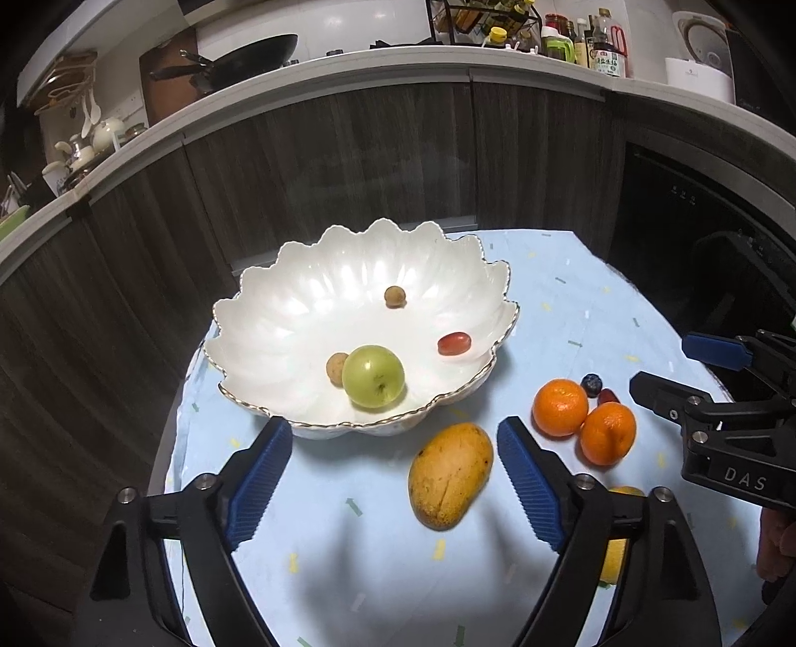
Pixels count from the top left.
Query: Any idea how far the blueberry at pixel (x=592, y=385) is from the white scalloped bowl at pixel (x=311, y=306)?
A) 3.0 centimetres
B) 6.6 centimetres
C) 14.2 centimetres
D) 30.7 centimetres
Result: D) 30.7 centimetres
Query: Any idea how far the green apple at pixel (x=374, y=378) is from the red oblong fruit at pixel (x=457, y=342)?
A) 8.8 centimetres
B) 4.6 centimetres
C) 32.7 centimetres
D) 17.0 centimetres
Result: A) 8.8 centimetres
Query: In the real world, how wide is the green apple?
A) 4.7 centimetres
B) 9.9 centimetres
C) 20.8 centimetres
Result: A) 4.7 centimetres
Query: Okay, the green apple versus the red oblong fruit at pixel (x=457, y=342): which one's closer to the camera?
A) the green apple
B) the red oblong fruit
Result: A) the green apple
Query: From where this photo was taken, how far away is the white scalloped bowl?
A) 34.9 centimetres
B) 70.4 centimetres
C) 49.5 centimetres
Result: A) 34.9 centimetres
